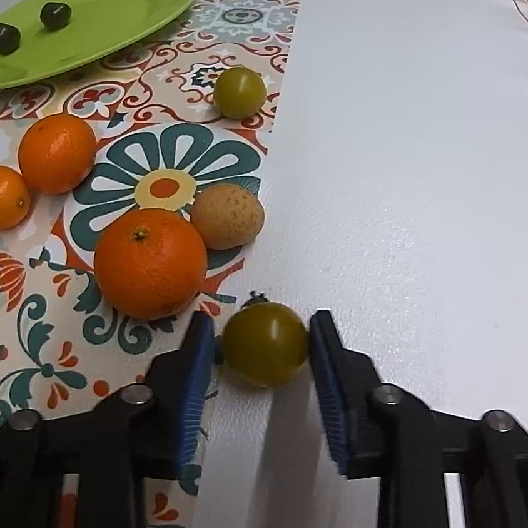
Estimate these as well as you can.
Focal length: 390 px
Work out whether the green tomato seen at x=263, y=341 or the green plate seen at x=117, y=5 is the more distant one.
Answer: the green plate
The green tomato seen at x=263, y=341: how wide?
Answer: about 2.6 cm
